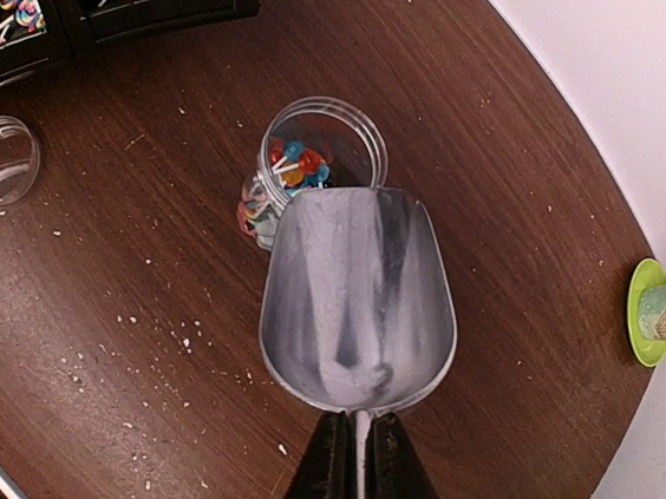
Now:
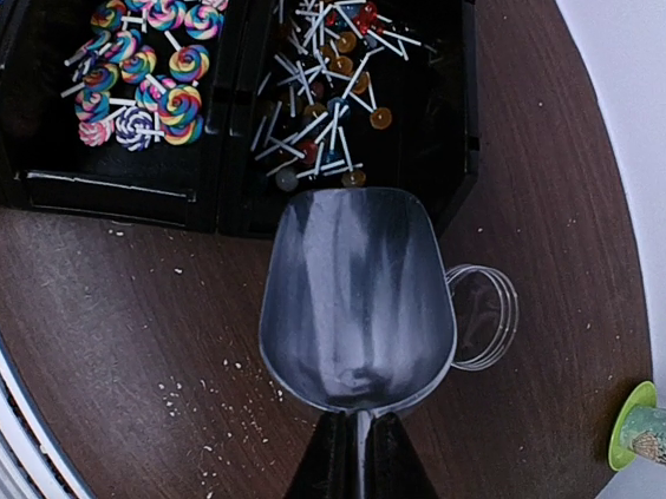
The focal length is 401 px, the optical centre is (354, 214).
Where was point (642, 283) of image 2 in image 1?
[600, 156]
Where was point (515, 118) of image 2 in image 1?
[381, 16]
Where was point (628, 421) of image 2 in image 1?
[643, 308]
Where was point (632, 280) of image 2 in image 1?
[585, 154]
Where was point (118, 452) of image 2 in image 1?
[41, 451]
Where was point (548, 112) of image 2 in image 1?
[420, 5]
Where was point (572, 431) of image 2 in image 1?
[577, 332]
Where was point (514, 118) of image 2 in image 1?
[380, 16]
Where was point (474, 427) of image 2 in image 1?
hidden
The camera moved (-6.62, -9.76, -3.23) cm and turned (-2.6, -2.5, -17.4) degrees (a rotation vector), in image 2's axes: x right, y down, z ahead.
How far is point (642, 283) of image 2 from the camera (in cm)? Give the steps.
Same point in image 1: (600, 156)
Lens distortion: too large to triangulate
Estimated depth: about 49.7 cm
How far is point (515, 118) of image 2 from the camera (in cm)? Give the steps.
Same point in image 1: (381, 16)
Lens distortion: too large to triangulate
Estimated depth: about 39.9 cm
